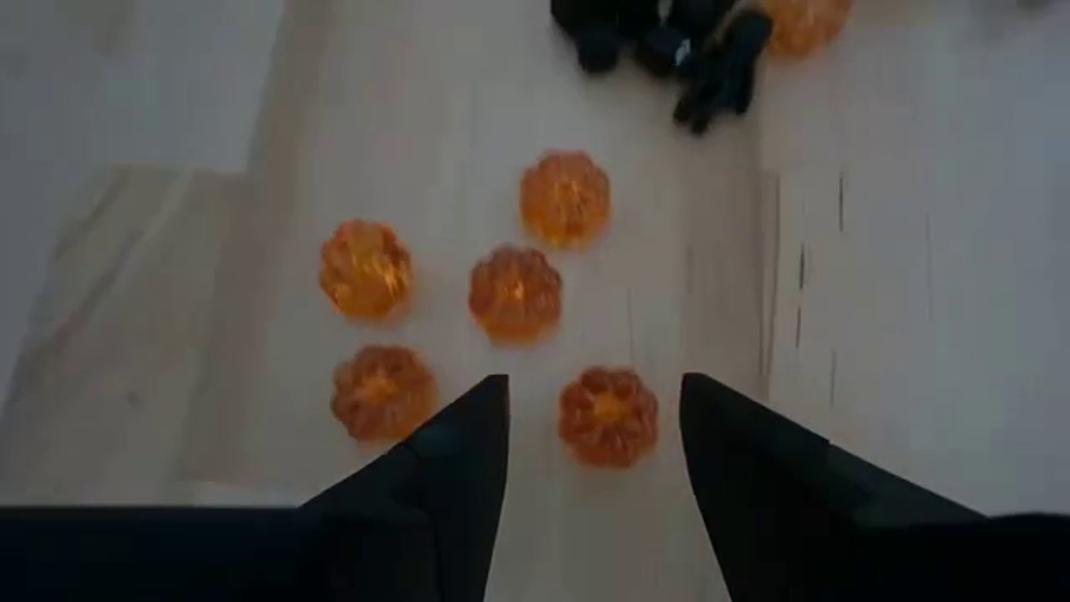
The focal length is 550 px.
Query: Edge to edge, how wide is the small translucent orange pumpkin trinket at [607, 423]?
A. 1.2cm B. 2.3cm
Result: B.
